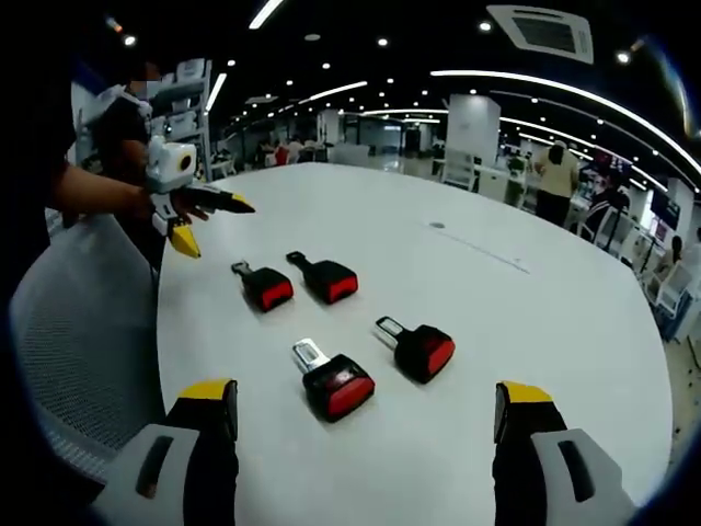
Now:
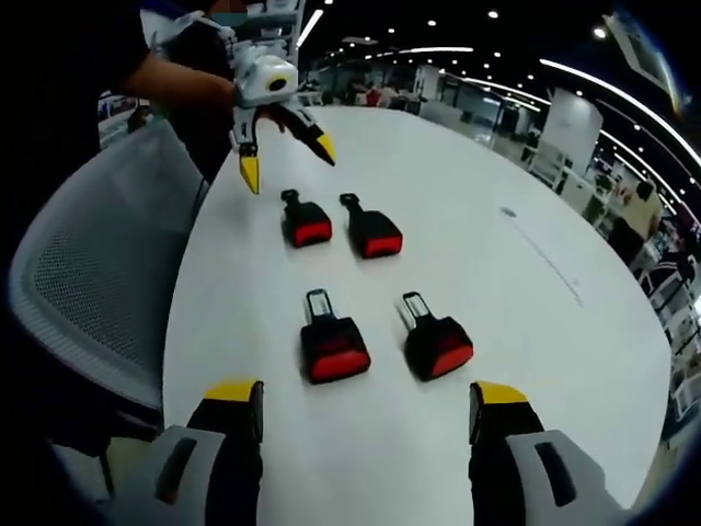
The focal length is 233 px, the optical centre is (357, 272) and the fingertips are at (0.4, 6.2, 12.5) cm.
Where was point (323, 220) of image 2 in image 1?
[282, 281]
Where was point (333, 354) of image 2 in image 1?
[340, 388]
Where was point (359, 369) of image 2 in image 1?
[368, 394]
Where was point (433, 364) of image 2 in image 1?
[426, 367]
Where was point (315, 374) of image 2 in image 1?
[332, 411]
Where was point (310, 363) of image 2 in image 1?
[323, 404]
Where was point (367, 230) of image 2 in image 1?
[324, 279]
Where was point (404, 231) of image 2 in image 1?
[355, 270]
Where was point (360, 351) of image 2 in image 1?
[363, 377]
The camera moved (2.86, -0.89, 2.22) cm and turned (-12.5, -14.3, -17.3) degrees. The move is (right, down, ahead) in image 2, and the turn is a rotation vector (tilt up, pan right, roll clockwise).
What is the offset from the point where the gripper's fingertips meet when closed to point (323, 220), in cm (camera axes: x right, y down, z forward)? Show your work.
Match in image 1: (282, 281)
Lens distortion: too large to triangulate
Depth ≈ 27.5 cm
Right of the camera = (x − centre x) × depth ÷ focal length = (323 − 357) × 27.5 ÷ 233 = -4.0 cm
Down from the camera = (y − centre y) × depth ÷ focal length = (220 − 272) × 27.5 ÷ 233 = -6.1 cm
From the fingertips = (right, down, depth) − fingertips = (-4.0, -6.1, 27.5) − (0.4, 6.2, 12.5) = (-4.4, -12.3, 15.0) cm
Between the fingers? no
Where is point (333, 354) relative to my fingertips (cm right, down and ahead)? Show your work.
Match in image 1: (340, 388)
Lens distortion: too large to triangulate
Depth ≈ 16.7 cm
Right of the camera ≈ -1.9 cm
Down from the camera ≈ 6.2 cm
From the fingertips = (right, down, depth) − fingertips = (-1.9, 6.2, 16.7) − (0.4, 6.2, 12.5) = (-2.3, 0.0, 4.2) cm
Between the fingers? no
